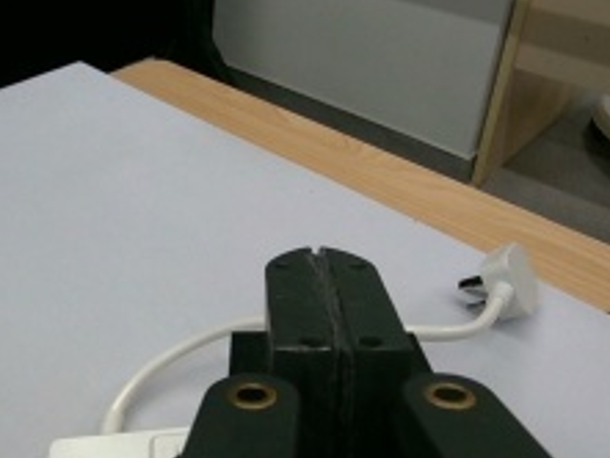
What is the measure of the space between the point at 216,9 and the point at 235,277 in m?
1.648

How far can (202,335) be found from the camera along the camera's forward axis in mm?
287

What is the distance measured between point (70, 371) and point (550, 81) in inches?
64.31

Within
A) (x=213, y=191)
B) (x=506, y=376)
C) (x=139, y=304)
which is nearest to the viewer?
(x=506, y=376)

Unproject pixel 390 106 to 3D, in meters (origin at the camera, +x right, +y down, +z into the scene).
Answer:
(0.221, -0.319, 1.605)

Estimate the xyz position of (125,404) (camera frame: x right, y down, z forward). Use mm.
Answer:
(-85, 83, 274)

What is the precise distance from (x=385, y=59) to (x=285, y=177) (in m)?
1.188

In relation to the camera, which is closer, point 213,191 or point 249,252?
point 249,252

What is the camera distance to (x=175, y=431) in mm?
247

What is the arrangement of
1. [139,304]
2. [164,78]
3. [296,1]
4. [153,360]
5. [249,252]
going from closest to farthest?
[153,360], [139,304], [249,252], [164,78], [296,1]

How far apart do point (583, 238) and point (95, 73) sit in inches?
18.46

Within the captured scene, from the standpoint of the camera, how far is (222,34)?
1.866 metres

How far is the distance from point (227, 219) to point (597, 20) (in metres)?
1.109

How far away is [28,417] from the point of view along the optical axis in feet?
0.901

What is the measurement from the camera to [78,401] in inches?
11.17

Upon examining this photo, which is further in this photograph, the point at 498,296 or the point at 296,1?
the point at 296,1

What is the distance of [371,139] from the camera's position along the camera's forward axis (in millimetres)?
1648

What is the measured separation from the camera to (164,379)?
0.298 metres

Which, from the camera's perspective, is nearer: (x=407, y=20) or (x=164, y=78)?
(x=164, y=78)

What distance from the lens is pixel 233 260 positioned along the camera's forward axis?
0.375 meters

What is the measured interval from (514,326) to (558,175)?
1.426 meters

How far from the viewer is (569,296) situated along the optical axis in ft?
1.181

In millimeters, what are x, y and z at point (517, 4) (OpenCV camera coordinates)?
(440, -467, 1303)
